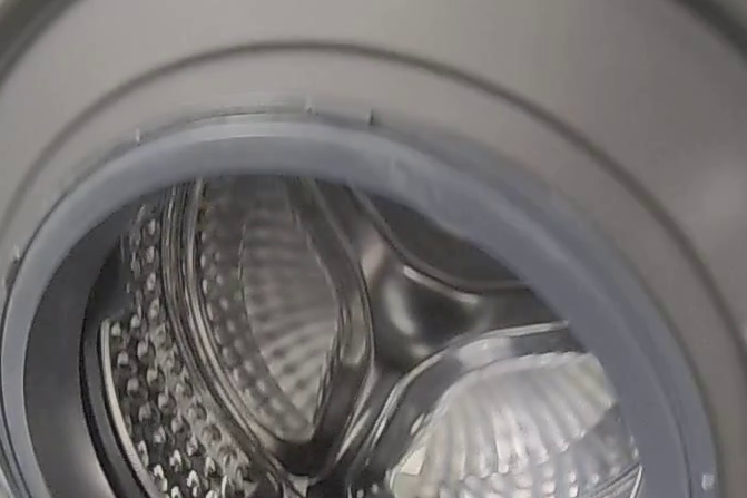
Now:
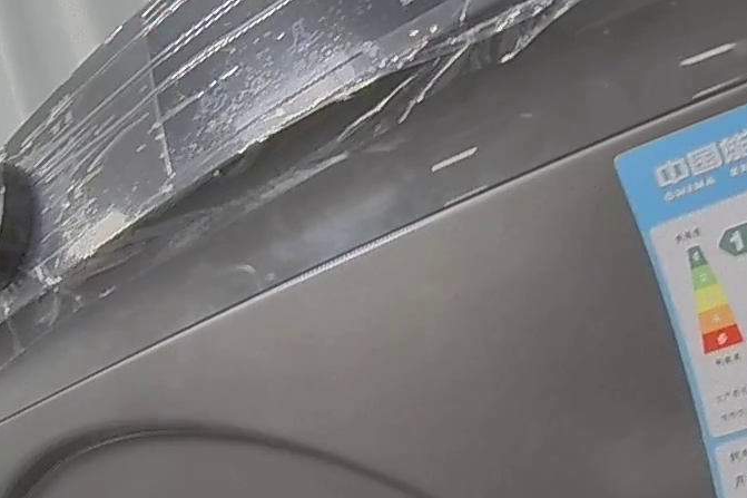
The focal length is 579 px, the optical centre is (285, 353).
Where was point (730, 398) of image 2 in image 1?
out of view
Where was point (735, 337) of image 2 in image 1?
out of view
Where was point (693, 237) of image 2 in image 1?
out of view
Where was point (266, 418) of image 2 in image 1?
out of view
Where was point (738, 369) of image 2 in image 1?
out of view
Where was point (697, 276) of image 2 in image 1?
out of view
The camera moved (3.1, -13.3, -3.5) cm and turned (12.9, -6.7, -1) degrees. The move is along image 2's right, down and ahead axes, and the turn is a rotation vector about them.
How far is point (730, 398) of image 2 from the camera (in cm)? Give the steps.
Same point in image 1: out of view, so can't triangulate
Depth ≈ 12.0 cm
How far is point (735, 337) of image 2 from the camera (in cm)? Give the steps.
Same point in image 1: out of view, so can't triangulate
Depth ≈ 11.8 cm
